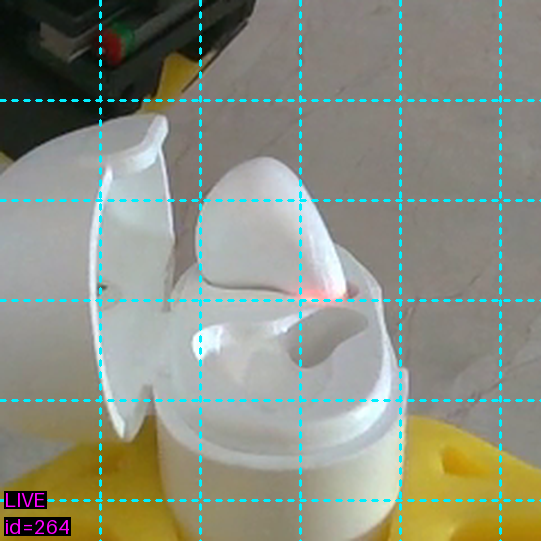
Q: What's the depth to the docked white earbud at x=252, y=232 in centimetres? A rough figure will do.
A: 8 cm
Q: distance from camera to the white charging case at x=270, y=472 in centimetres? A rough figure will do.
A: 6 cm
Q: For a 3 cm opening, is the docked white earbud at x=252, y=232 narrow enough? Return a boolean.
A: true
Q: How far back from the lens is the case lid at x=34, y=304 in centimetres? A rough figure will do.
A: 6 cm
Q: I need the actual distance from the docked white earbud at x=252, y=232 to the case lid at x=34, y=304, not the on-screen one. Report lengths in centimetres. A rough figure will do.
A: 3 cm
